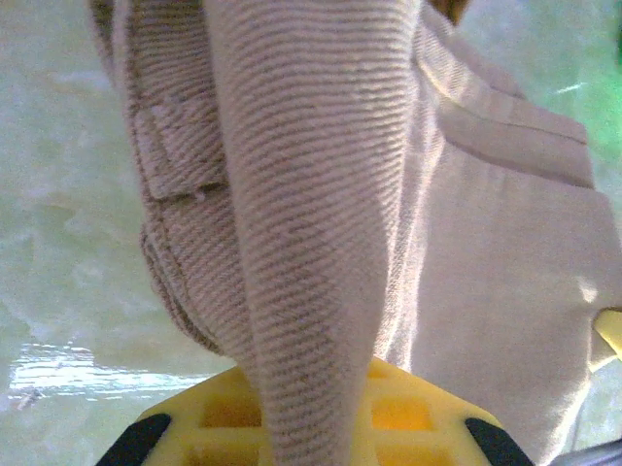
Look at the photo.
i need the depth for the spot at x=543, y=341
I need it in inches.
around 9.7 in
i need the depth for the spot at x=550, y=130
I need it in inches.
around 10.4 in
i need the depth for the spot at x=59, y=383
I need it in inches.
around 7.3 in
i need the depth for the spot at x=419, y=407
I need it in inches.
around 2.6 in
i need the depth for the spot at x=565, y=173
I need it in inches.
around 10.3 in
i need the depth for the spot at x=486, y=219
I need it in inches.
around 9.5 in
